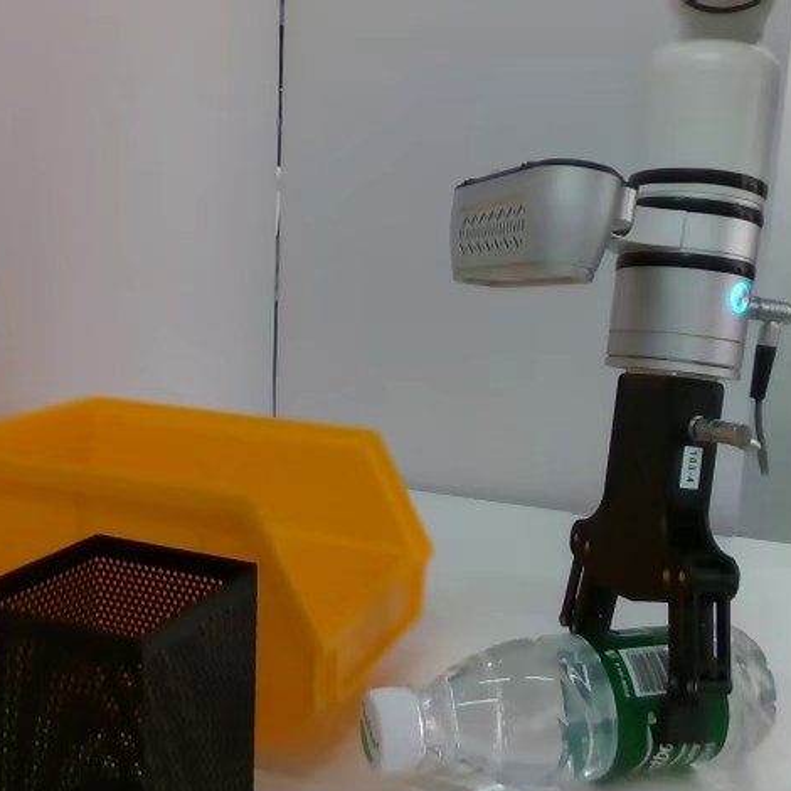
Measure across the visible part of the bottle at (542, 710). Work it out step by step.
Actual size ≈ 18.5 cm
Edge pixels: (360, 727), (774, 690)
Size in pixels = √((774 - 360)² + (727 - 690)²) = 416 px
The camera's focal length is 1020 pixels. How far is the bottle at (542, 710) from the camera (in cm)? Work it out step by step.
Distance from the camera = focal length · actual size / size in pixels = 1020 · 18.5 / 416 = 45.4 cm
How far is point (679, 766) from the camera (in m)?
0.453
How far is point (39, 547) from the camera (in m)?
0.466
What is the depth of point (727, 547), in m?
0.766
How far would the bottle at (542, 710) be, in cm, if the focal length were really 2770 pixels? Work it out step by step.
Distance from the camera = focal length · actual size / size in pixels = 2770 · 18.5 / 416 = 123.2 cm
